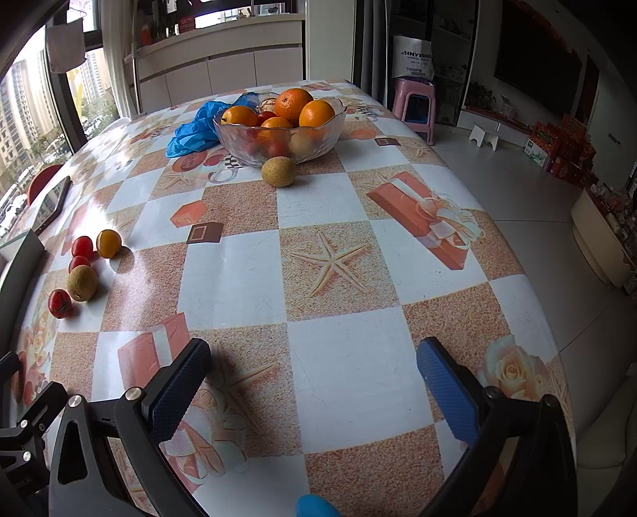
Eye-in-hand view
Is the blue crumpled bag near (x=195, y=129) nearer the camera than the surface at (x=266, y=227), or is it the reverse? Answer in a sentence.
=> The surface at (x=266, y=227) is nearer the lens.
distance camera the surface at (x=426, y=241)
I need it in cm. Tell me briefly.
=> Depth: 15.2 cm.
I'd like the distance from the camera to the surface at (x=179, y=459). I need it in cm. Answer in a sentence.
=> I'd say 7.8 cm.
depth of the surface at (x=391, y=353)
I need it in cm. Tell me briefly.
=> 11.2 cm or so.
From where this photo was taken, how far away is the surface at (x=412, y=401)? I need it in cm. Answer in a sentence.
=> Its depth is about 9.7 cm.
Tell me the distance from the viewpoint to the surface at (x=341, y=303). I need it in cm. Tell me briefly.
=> Maybe 12.8 cm.
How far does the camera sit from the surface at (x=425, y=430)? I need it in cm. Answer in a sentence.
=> The depth is 8.8 cm.
